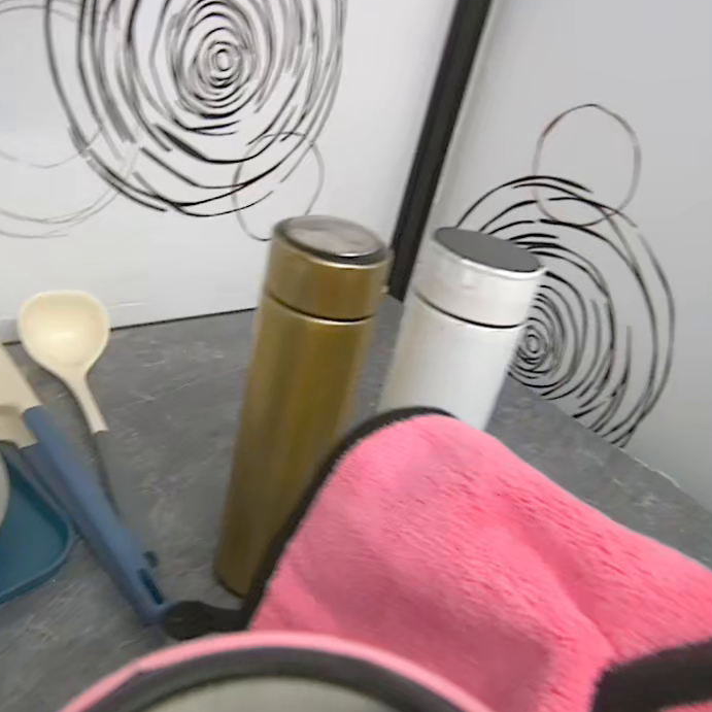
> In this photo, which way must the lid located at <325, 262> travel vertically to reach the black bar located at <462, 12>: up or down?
Up
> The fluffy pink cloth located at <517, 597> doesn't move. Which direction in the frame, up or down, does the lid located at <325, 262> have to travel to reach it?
Down
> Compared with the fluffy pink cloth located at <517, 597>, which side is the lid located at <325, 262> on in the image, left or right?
Left
